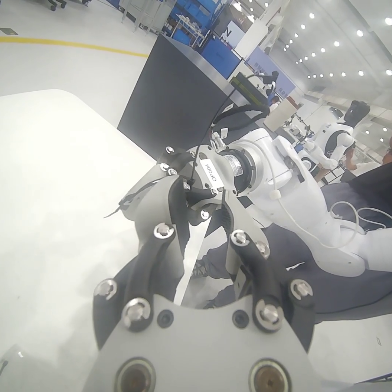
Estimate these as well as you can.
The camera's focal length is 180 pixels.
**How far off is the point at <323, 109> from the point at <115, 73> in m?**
Roughly 5.73m.

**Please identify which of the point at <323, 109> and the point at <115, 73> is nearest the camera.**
The point at <115, 73>, it seems.

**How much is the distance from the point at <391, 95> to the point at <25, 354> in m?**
They're about 6.95m apart.

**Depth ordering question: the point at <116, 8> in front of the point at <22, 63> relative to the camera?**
no

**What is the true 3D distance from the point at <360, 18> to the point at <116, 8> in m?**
I get 5.81m.

